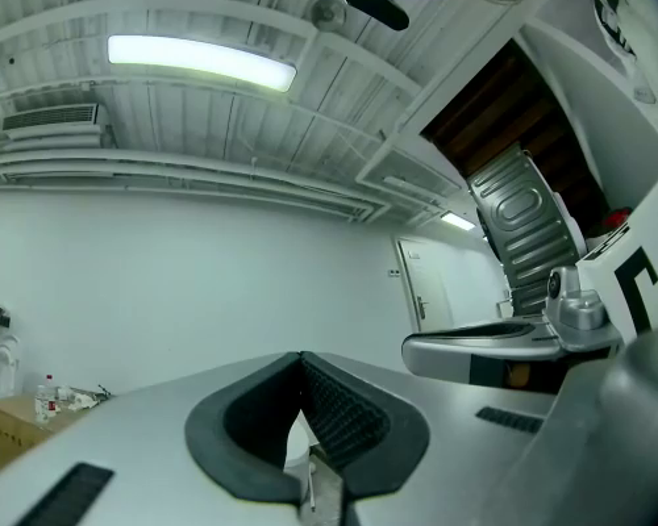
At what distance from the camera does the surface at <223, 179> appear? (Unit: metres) 1.709m
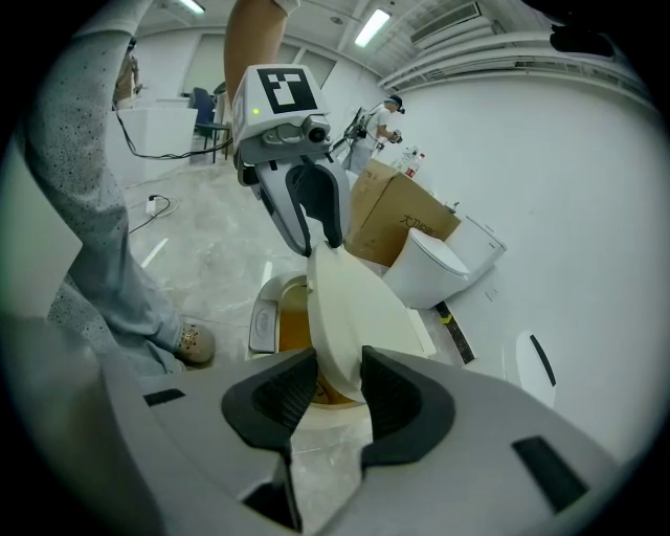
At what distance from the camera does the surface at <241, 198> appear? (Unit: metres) 1.086m
